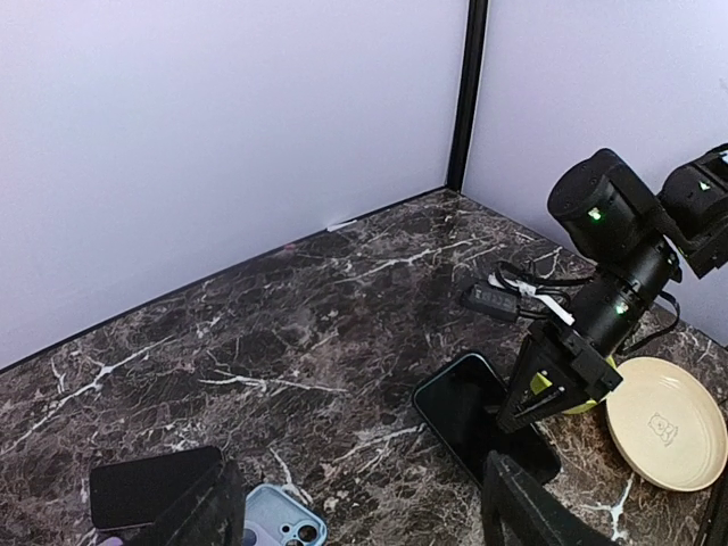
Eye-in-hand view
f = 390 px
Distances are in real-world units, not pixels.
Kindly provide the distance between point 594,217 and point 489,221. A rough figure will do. about 52 centimetres
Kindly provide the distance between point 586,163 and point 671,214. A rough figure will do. about 8 centimetres
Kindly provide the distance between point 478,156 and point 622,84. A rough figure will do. about 38 centimetres
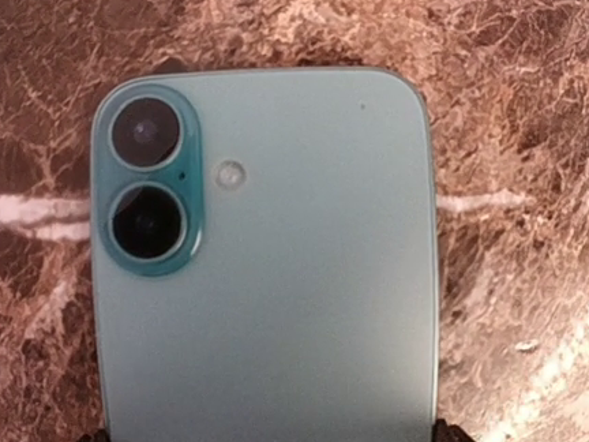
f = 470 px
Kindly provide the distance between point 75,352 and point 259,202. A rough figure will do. about 5 centimetres
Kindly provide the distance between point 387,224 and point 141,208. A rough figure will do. about 5 centimetres
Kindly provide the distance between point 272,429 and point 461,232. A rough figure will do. about 6 centimetres
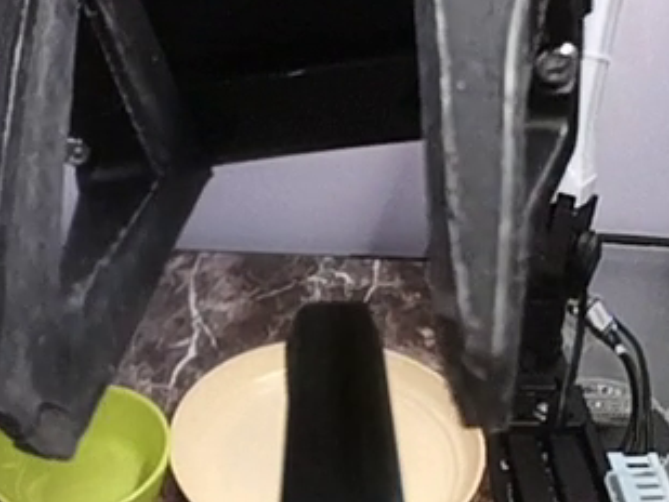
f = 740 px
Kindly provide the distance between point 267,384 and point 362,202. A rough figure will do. about 31 centimetres
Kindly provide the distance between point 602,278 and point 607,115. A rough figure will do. about 16 centimetres
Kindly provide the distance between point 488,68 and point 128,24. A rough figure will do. about 6 centimetres
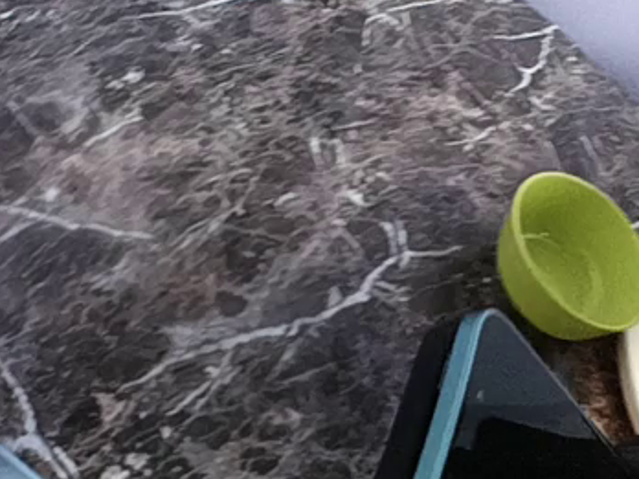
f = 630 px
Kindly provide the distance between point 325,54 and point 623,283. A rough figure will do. about 27 centimetres
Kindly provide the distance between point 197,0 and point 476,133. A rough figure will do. about 24 centimetres
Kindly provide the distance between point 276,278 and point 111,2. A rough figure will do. about 25 centimetres
